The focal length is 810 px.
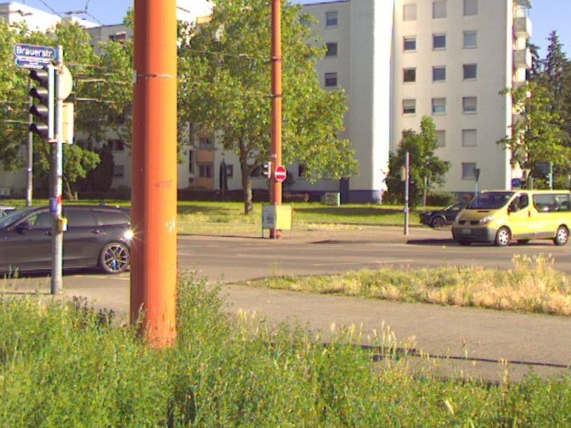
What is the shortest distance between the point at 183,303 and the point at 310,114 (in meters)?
49.3

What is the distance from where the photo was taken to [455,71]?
239ft

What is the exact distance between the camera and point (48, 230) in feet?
41.0

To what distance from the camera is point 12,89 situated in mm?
55178

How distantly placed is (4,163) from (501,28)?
151 feet

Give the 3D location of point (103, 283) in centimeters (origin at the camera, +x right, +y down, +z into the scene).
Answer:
(-302, 110, 1311)

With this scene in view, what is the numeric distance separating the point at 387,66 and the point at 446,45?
17.8 ft

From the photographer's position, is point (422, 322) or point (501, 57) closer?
point (422, 322)

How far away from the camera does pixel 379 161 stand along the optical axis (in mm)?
72581

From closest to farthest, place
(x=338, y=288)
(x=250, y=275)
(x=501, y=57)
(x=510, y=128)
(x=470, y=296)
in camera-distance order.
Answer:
(x=470, y=296), (x=338, y=288), (x=250, y=275), (x=510, y=128), (x=501, y=57)

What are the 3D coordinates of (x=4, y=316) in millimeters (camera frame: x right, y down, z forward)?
(-2717, 957, 7598)

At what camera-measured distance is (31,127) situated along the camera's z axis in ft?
40.3

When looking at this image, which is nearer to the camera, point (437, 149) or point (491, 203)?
point (491, 203)

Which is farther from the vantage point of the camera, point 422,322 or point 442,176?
point 442,176

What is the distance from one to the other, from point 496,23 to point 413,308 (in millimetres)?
65035

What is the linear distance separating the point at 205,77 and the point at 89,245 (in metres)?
38.0

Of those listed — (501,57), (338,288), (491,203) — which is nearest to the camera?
(338,288)

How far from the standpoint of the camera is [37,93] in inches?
489

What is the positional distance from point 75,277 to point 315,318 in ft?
20.2

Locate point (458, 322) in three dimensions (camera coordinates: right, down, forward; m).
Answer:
(2.01, 1.22, 9.86)

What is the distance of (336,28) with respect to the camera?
76.6 m

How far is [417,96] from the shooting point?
74075mm

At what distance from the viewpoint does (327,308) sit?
1093 centimetres
